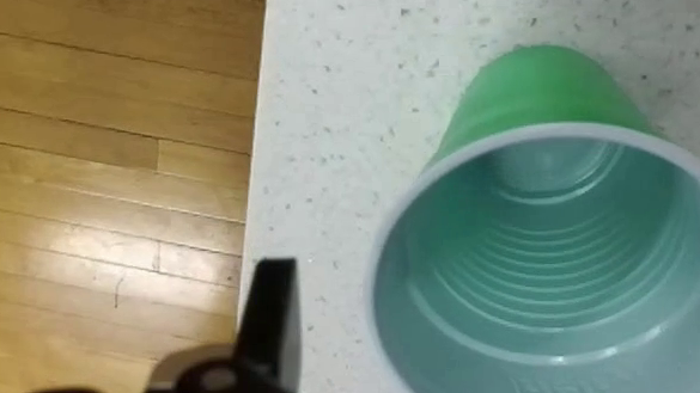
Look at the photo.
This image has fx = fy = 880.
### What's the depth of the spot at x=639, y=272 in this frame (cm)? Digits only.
24.1

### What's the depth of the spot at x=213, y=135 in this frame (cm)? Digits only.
121.5

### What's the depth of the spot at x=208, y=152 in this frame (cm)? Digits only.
122.7

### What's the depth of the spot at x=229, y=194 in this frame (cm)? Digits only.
125.0

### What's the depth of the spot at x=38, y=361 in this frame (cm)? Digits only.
141.8

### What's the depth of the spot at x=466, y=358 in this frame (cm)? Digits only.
22.0

